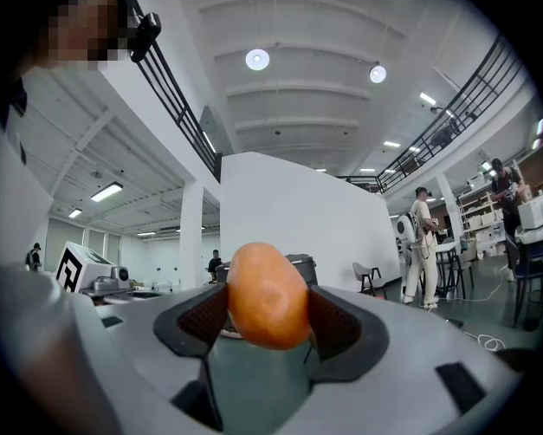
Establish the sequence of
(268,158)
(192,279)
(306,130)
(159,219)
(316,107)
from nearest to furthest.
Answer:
1. (192,279)
2. (268,158)
3. (159,219)
4. (316,107)
5. (306,130)

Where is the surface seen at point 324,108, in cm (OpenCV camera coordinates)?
(208.1, -426.6, 409.1)

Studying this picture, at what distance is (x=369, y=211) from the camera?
100.68 inches

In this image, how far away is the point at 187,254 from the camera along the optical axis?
4.822 feet

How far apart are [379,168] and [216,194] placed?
30.521 ft

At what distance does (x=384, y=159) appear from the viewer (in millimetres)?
5755

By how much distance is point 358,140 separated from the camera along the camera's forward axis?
5.080 metres

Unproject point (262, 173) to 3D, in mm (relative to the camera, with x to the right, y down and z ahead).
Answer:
(-185, -946, 2743)

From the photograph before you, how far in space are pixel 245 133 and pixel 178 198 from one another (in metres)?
4.146

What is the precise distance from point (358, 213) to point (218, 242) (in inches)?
184.60

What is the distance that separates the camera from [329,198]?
8.559ft

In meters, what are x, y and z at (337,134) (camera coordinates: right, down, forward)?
(3.058, -3.844, 5.148)

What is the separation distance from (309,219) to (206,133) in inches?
213.36

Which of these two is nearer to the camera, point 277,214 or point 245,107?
point 277,214

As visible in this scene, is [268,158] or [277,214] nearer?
[277,214]

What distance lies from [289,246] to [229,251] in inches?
43.60

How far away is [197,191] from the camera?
1.769 m

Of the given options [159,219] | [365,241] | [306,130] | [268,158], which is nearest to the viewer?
[365,241]

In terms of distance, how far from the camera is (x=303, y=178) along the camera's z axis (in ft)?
8.911

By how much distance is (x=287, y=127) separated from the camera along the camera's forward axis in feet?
15.701

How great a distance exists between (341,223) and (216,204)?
2615 millimetres

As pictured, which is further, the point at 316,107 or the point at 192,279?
the point at 316,107

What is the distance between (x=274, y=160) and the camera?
2.843m
